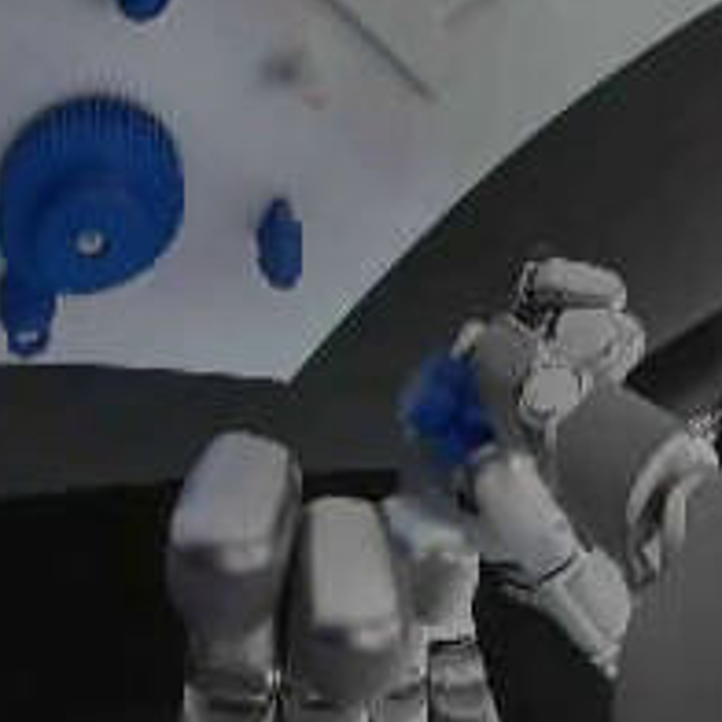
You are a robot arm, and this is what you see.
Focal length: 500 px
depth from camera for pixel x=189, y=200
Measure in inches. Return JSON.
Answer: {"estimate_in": 7.4}
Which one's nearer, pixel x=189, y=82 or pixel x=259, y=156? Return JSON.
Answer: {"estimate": "pixel x=189, y=82"}
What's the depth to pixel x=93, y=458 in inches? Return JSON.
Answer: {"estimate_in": 11.9}
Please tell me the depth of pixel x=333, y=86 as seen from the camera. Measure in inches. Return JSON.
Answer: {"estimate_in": 6.8}
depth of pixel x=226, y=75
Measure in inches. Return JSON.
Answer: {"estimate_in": 6.1}
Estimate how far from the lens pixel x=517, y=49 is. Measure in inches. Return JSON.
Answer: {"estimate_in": 7.0}
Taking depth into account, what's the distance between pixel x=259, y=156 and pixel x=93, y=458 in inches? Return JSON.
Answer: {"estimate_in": 7.9}
